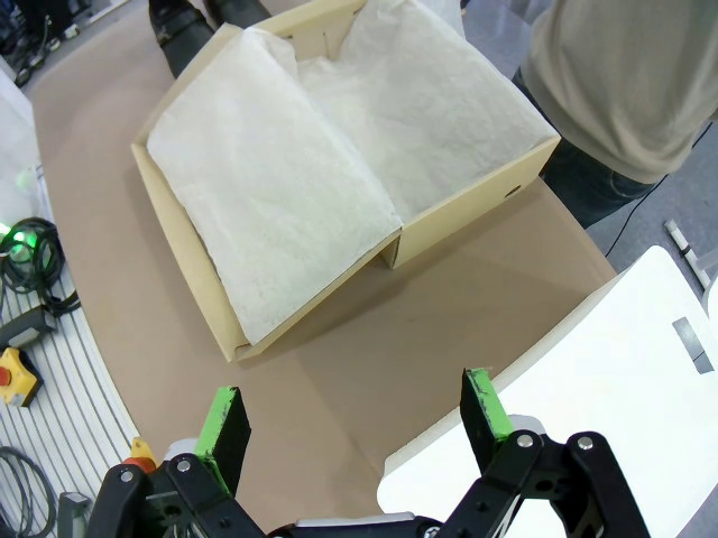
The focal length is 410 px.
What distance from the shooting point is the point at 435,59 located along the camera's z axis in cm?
43.5

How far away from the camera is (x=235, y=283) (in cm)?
44.2

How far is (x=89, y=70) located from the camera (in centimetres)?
58.2

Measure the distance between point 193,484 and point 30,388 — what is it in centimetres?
70.4

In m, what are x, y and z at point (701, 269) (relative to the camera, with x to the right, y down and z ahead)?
(1.472, -0.032, 1.300)

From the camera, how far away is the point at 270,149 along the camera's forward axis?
401 mm

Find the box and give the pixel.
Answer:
(471, 213)

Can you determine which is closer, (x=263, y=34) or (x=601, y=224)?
(x=263, y=34)

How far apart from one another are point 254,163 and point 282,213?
0.069 m

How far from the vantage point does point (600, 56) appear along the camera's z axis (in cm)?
44.0

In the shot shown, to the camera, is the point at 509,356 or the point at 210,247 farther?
the point at 210,247

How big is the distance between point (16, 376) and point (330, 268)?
1.946 ft

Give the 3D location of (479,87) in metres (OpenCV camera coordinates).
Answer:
(0.136, -0.215, 0.414)

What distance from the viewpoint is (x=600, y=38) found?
16.59 inches

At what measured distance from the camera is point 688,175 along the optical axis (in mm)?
1492

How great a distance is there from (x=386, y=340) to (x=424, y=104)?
0.298 meters

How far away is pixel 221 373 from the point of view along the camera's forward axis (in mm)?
426

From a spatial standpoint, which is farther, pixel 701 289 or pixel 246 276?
pixel 701 289
